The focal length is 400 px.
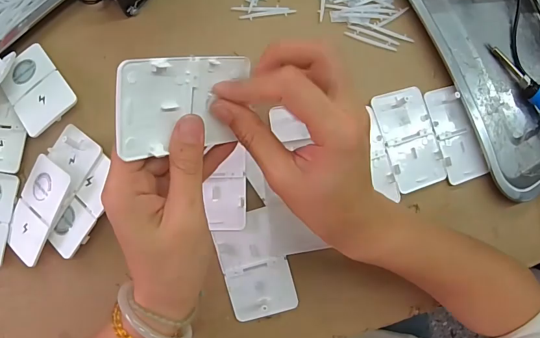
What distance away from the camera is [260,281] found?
0.32 meters

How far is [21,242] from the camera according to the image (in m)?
0.28

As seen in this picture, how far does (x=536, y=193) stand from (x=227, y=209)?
0.31 meters

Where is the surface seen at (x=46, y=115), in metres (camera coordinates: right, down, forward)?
(-0.185, -0.047, 0.294)

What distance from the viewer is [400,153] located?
0.34 m

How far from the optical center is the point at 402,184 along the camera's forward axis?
13.11 inches

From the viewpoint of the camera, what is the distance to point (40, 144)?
30.7 cm

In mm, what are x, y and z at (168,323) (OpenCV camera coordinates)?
(-59, 93, 221)

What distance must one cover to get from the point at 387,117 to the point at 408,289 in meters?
0.15

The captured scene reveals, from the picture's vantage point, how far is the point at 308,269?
0.32 metres

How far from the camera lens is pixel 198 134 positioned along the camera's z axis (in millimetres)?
215

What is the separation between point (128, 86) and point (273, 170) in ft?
0.30

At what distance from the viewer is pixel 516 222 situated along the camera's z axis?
1.132 feet

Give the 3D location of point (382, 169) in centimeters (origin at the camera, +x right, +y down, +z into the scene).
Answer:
(9.7, 0.0, 33.4)

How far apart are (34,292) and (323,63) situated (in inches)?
11.93

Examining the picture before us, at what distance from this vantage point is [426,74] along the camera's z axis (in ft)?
1.15

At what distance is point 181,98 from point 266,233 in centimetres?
14.6
